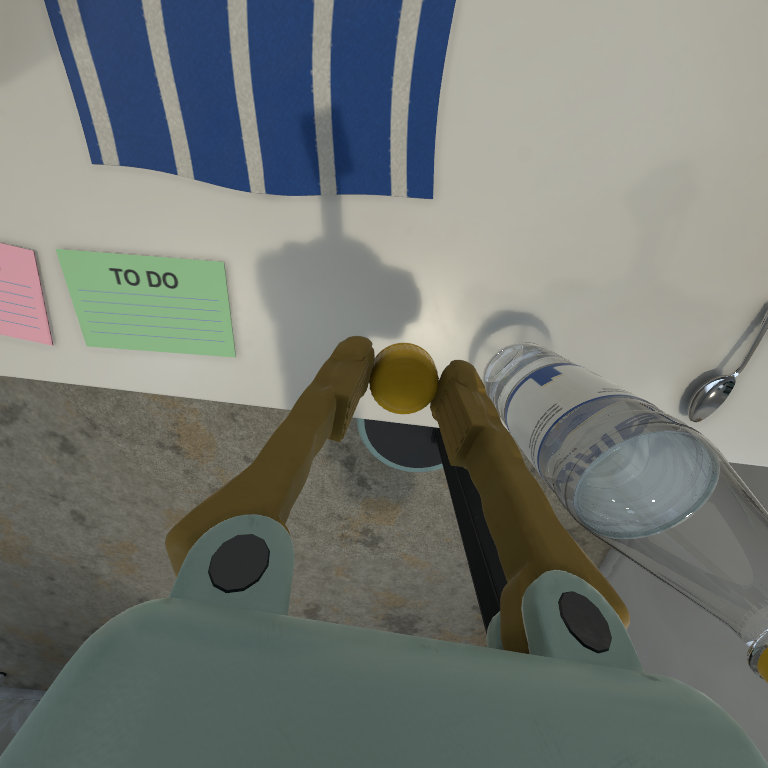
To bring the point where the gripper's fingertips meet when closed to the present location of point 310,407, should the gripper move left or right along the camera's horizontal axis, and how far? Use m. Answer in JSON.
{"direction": "left", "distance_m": 0.032}

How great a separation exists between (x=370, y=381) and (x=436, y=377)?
29 mm

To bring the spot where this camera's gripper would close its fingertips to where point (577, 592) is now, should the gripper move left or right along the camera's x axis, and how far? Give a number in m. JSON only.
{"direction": "right", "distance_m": 0.030}

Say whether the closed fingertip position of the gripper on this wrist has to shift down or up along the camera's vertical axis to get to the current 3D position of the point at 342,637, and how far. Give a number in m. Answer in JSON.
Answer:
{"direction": "down", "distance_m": 0.035}

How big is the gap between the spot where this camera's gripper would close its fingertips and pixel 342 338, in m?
0.126

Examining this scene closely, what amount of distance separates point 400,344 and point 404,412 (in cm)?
3.1

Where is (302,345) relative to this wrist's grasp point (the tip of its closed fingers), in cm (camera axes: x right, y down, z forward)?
(-7.8, -3.0, 11.5)

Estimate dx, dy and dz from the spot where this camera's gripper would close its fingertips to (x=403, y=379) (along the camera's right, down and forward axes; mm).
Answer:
(-1, 1, -7)

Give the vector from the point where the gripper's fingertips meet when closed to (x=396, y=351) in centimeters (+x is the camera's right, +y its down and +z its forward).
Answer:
(-0.4, -1.1, -1.1)

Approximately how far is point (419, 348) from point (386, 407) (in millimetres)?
30

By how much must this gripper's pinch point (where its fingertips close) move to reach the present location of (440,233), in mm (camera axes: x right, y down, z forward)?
(32, -107, 81)

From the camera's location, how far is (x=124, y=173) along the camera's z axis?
0.206 meters

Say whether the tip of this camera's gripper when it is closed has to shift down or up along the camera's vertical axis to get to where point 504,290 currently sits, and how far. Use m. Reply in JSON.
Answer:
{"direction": "up", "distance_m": 0.070}

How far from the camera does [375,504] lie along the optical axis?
1382 mm

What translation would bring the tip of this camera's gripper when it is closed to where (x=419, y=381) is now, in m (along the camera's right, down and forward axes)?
(0.006, 0.002, -0.007)

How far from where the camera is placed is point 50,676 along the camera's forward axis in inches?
79.38

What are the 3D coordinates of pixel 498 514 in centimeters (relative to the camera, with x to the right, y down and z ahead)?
(3.3, 3.8, 8.5)

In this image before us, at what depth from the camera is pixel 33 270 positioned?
0.753 feet

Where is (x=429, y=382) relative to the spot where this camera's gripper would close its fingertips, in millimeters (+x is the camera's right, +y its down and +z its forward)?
(11, 2, -7)

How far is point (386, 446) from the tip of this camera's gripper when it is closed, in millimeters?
912
